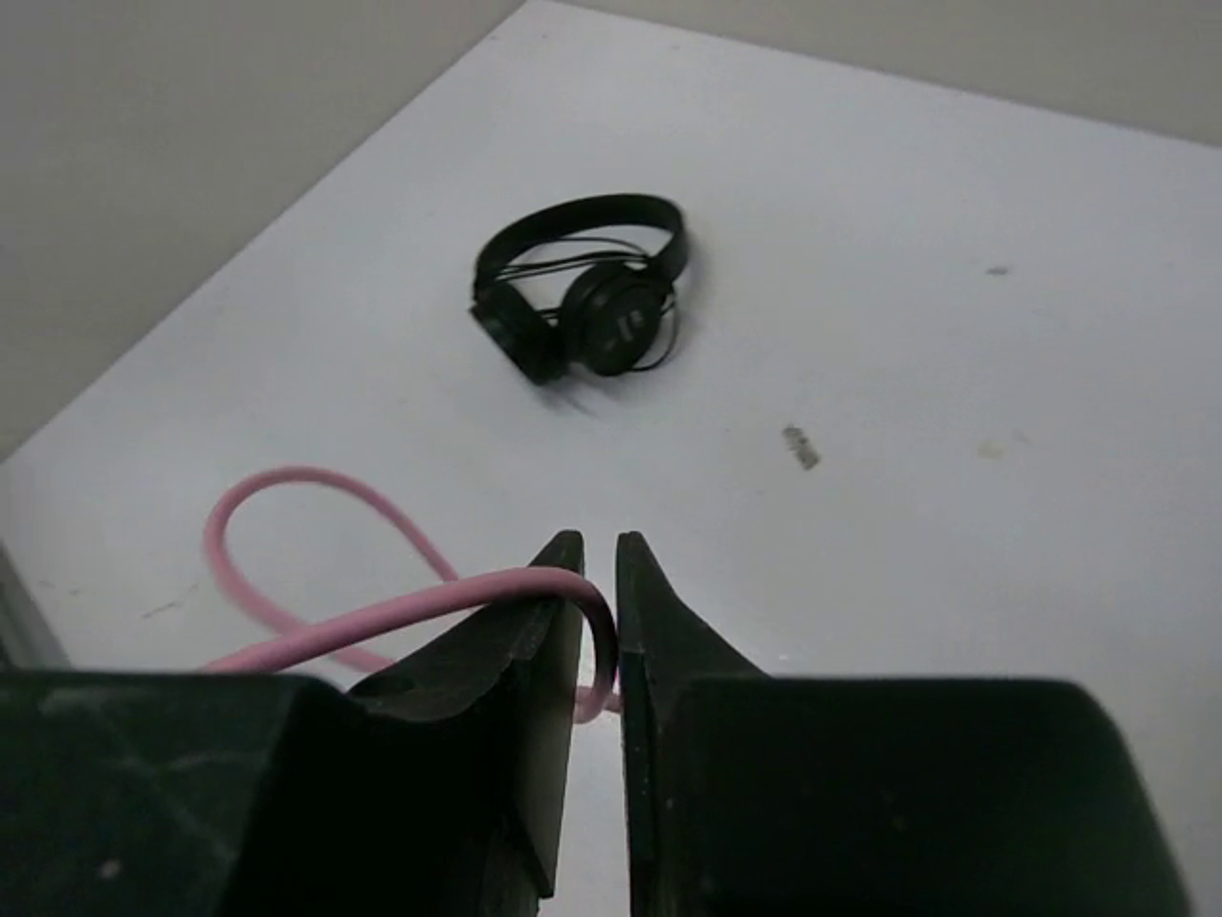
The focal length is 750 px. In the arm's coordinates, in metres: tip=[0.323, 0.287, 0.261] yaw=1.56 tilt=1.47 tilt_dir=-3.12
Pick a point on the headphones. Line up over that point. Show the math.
Headphones: pixel (604, 325)
Where the gripper would land: (767, 781)
Error right in the picture ~ -0.067 m
Error up in the picture ~ 0.243 m
Picture right, in the arm's axes = (cos(yaw), sin(yaw)) = (cos(1.56), sin(1.56)) = (0.011, 1.000)
Picture up, in the arm's axes = (-sin(yaw), cos(yaw)) = (-1.000, 0.011)
Move = error right * picture right + error up * picture up = -0.067 * (0.011, 1.000) + 0.243 * (-1.000, 0.011) = (-0.244, -0.064) m
New position = tip + move = (0.323, 0.287) + (-0.244, -0.064) = (0.079, 0.223) m
Distance to move = sqrt((-0.244)**2 + (-0.064)**2) = 0.252 m
Lined up before the move (within 0.02 m)? 0.252 >= 0.02, so no
